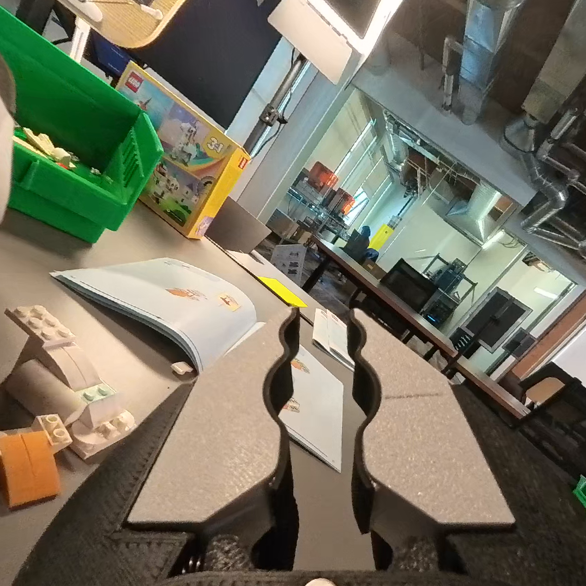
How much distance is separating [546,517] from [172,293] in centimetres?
31.1

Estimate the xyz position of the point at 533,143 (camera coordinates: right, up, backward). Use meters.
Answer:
(2.701, 1.593, -4.187)

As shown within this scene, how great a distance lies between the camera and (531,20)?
11.470 ft

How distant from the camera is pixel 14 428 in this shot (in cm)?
15.8

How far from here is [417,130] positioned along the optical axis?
5080 mm

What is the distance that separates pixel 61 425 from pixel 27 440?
15 millimetres

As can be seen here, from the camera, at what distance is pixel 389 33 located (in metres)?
5.12

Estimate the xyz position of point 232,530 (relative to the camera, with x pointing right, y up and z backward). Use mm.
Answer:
(-10, -43, -62)

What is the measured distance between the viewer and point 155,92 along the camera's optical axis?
559 millimetres

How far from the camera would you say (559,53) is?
9.575ft

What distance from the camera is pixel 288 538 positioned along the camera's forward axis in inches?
7.15

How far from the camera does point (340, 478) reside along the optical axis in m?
0.26

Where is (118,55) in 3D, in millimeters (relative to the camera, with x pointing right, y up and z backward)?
(-653, 879, -1661)

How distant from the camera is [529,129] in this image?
4124mm

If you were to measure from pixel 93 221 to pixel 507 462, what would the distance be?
0.35m

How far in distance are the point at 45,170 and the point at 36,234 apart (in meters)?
0.05
